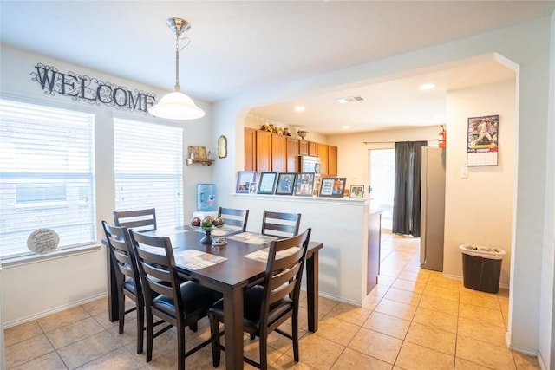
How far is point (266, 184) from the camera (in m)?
3.488
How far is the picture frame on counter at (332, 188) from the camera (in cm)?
297.1
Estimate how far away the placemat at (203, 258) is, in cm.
185.3
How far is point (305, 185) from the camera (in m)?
3.184
